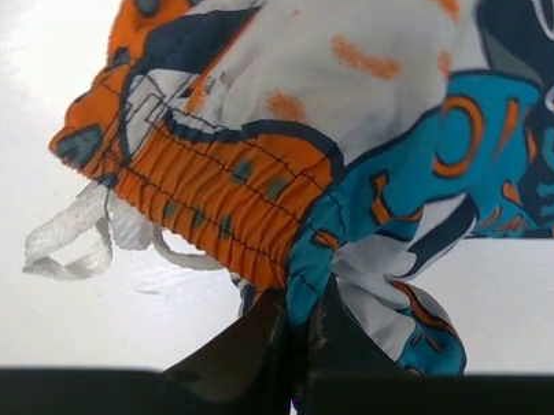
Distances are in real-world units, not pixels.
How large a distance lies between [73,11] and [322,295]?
219mm

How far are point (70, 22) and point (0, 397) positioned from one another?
0.888 feet

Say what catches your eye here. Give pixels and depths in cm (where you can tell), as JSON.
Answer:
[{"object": "white drawstring", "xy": [74, 237]}, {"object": "orange elastic waistband", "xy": [233, 200], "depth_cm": 13.6}]

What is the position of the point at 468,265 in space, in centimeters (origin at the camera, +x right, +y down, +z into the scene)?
(12.0, 3.6, 32.7)

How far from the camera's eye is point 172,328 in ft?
1.117

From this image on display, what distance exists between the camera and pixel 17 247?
317 mm

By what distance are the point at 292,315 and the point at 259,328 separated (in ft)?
0.034

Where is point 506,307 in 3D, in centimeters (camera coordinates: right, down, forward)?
(15.1, 6.6, 34.0)

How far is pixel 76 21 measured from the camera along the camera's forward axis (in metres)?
0.270

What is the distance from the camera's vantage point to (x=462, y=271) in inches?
12.92

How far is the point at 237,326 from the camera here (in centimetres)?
9.9

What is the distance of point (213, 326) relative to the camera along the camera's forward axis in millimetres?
341

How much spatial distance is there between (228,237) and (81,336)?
0.245 metres

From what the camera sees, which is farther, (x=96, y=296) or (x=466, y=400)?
(x=96, y=296)

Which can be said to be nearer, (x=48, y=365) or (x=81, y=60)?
(x=81, y=60)

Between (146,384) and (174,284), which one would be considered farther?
(174,284)

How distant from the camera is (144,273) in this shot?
1.066ft

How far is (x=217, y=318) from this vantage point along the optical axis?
33.8 cm
